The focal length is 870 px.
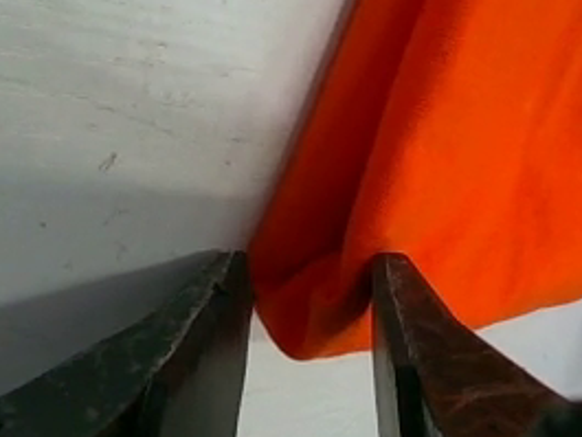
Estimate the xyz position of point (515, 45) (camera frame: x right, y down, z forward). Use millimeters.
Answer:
(42, -32, 157)

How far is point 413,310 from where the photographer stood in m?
0.11

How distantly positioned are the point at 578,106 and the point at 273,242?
0.280ft

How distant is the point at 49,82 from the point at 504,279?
0.13m

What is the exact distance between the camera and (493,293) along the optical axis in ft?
0.65

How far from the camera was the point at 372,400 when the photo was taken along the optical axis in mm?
226

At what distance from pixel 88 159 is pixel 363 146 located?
52mm

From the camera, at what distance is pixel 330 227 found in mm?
156

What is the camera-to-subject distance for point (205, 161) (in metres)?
0.14

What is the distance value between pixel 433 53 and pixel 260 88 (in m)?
0.03

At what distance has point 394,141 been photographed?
14.4 centimetres

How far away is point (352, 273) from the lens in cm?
15.1

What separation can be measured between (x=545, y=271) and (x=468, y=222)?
0.04 m

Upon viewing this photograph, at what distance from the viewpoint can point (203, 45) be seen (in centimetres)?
12.2

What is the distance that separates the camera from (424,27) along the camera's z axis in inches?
5.48

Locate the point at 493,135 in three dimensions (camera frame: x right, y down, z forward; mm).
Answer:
(40, -16, 166)

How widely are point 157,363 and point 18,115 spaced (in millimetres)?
36

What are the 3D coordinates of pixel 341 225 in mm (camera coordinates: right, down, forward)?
(9, 1, 157)
